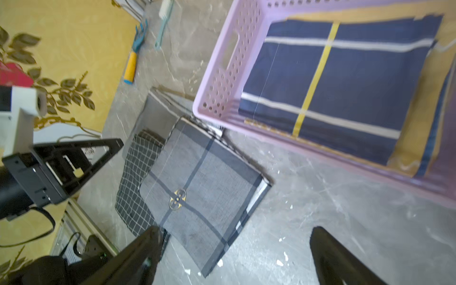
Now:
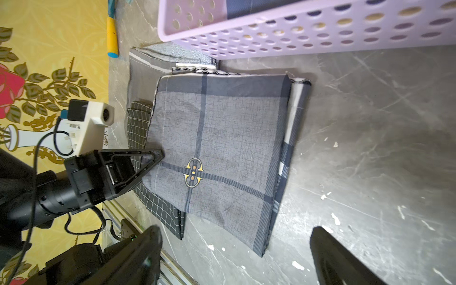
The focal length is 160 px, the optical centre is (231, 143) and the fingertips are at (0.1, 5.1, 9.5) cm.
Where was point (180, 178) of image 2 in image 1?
[166, 198]
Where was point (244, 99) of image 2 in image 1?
[231, 170]
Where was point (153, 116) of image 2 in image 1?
[166, 144]
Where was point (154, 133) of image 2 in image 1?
[162, 156]
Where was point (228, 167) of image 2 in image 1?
[204, 206]
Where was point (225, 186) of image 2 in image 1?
[197, 218]
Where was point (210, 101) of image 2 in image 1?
[209, 157]
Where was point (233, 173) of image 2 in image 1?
[206, 212]
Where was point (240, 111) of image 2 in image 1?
[227, 176]
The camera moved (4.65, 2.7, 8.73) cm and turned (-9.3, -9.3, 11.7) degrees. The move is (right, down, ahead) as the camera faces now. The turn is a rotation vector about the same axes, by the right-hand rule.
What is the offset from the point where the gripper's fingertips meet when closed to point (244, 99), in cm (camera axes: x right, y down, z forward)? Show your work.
Match in image 1: (231, 170)
Lens distortion: small, but non-square pixels can throw off triangulation
Depth ~ 19.9 cm
Right of the camera ~ 1.5 cm
Down from the camera ~ -5.0 cm
From the fingertips = (right, down, depth) - fingertips = (1.5, -5.0, 19.9) - (0.1, 5.1, 9.5) = (1.4, -10.1, 10.4) cm
Between the fingers? no
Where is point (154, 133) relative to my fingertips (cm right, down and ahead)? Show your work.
Match in image 1: (162, 156)
Lens distortion: small
Corrected for the turn = (162, 156) rotated by (9.3, 9.3, -11.7) degrees = (192, 140)
Shift in x = 192 - 154 = 38 px
Pixels from centre = 192 - 231 = -39 px
Depth = (focal length * move right - pixels from centre * move ahead) / shift = (160 * 4.65 - (-39) * 8.73) / 38 = (744 - (-340.47)) / 38 = 1084.47 / 38 = 28.5 cm
Right of the camera ~ -13.6 cm
Down from the camera ~ -1.6 cm
From the fingertips = (right, down, depth) - fingertips = (-13.6, -1.6, 28.5) - (0.1, 5.1, 9.5) = (-13.7, -6.7, 19.0) cm
Between the fingers? no
